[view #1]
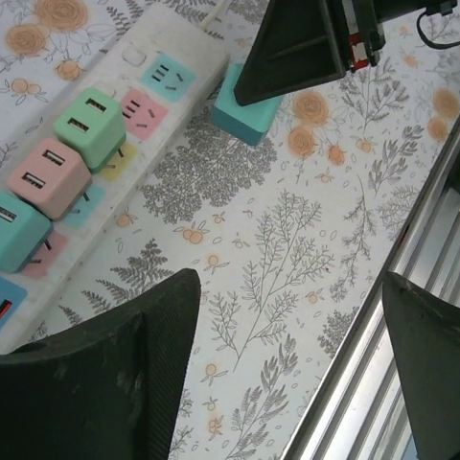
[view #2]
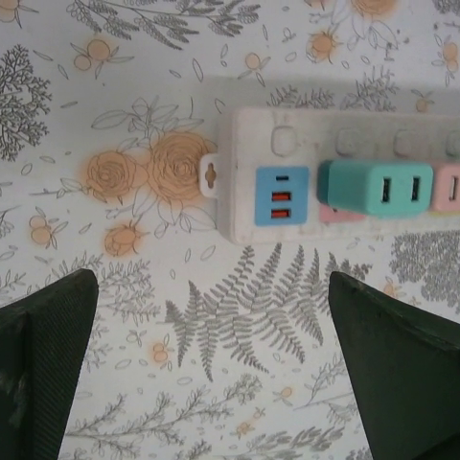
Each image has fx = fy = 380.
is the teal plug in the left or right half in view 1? left
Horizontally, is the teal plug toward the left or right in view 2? right
